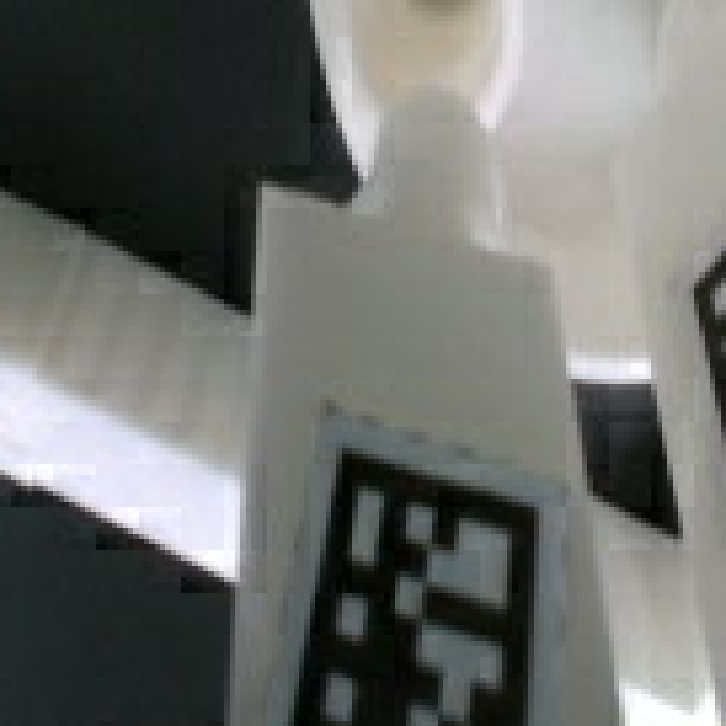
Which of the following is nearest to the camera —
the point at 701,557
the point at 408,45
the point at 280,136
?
the point at 701,557

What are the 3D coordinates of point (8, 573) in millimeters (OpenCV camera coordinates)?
(-114, 38, 270)

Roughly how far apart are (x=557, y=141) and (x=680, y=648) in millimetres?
76

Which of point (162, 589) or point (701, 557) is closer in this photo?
point (701, 557)

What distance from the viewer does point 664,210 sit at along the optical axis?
13.2cm

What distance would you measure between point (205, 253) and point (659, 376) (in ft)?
0.384

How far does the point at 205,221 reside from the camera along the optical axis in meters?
0.203

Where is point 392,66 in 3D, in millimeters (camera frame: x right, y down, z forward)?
(5, -30, 154)

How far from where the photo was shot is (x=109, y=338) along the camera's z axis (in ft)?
0.646

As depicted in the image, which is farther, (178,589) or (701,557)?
(178,589)

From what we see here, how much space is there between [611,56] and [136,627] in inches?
7.08

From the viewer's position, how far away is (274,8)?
0.179 m

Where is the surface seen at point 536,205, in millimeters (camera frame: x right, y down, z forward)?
(35, -18, 173)

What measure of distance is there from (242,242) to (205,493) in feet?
0.118

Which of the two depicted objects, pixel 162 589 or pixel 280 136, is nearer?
pixel 280 136

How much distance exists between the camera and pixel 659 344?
0.415 feet

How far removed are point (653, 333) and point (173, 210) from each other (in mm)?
119

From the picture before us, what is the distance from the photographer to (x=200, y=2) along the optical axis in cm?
18.1

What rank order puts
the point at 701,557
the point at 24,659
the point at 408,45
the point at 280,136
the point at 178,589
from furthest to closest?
the point at 24,659 > the point at 178,589 > the point at 280,136 > the point at 408,45 > the point at 701,557

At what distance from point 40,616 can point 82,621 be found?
1.5 centimetres

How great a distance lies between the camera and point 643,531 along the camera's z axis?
0.212 meters

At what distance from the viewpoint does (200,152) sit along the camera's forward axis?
0.196 metres

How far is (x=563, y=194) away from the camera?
17.1 cm
